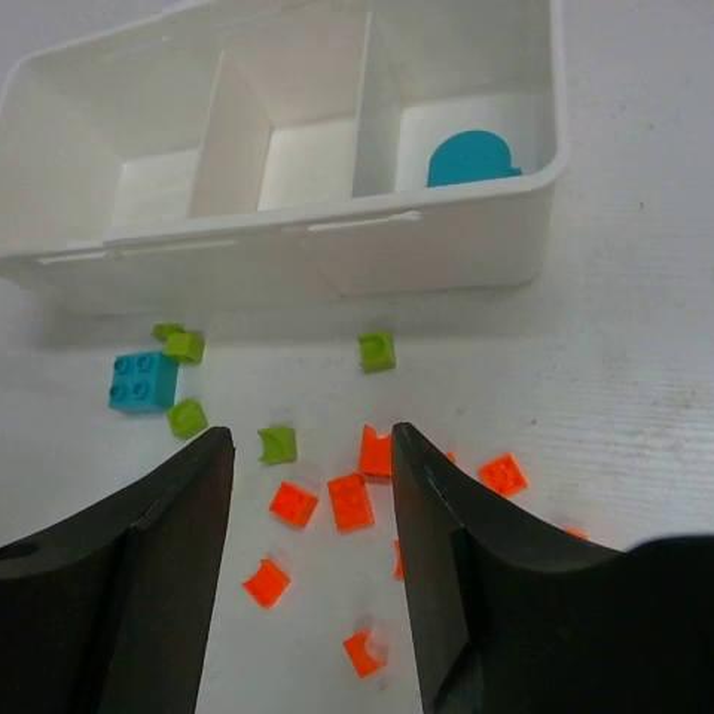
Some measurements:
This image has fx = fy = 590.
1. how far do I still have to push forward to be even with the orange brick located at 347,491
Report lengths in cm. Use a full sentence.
Only counting the approach direction, the orange brick located at 347,491 is forward of the fingertip plane by 4.9 cm.
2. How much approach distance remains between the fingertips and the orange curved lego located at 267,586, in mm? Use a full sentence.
The along-axis distance from the fingertips to the orange curved lego located at 267,586 works out to 15 mm.
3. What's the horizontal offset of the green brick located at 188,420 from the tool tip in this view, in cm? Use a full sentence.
Centering the tool tip on the green brick located at 188,420 calls for a sideways translation of 7.2 cm to the left.
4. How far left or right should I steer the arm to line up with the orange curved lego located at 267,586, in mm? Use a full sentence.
The sideways correction needed to align the end effector with the orange curved lego located at 267,586 is 25 mm to the left.
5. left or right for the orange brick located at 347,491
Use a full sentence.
To grasp the orange brick located at 347,491, the jaws have to slide right.
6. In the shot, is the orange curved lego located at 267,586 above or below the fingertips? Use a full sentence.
In the shot, the orange curved lego located at 267,586 is below the fingertips.
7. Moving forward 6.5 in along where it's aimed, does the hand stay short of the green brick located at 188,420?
no
